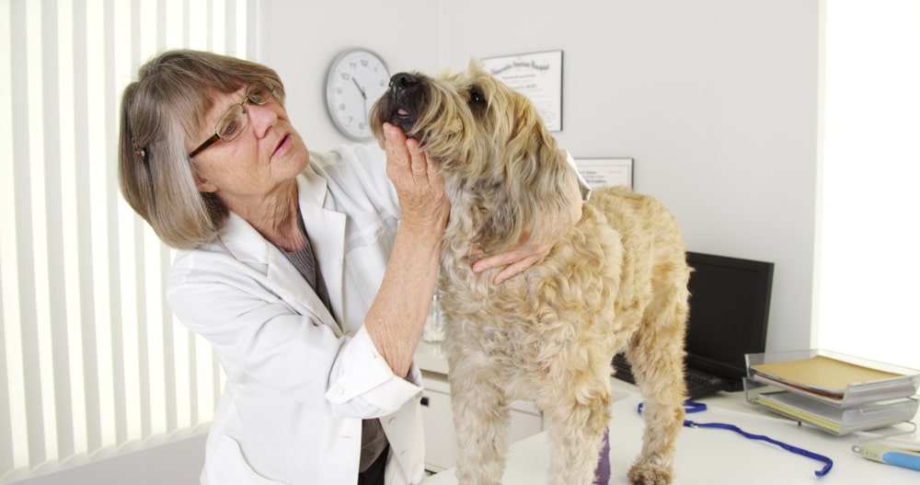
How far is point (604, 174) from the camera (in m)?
2.973
